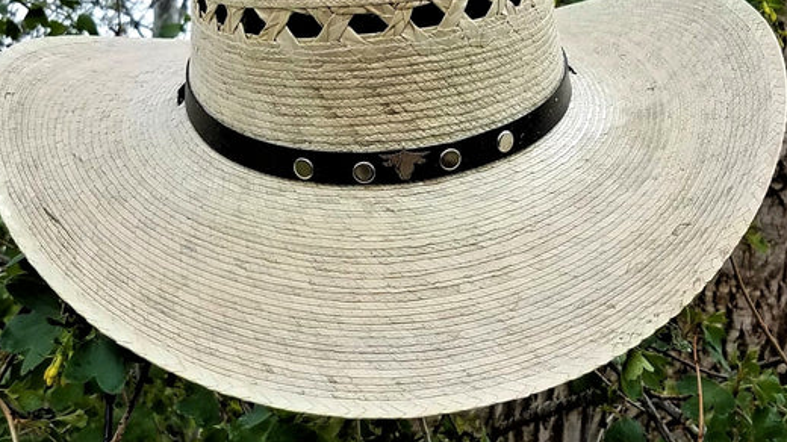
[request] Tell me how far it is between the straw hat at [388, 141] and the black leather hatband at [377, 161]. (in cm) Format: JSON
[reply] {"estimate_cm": 1.2}
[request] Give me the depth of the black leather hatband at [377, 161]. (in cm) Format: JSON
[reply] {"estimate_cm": 81.1}
